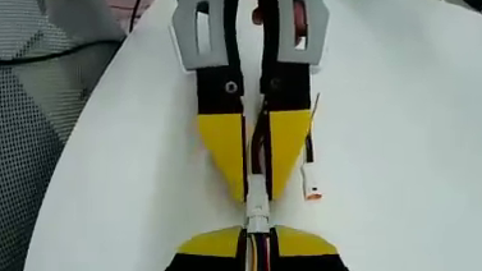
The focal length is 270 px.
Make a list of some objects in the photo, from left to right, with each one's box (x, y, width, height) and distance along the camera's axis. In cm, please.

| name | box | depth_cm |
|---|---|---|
| white wire connector | [245, 174, 25, 60] | 12.9 |
| white wire connector | [300, 162, 22, 39] | 16.9 |

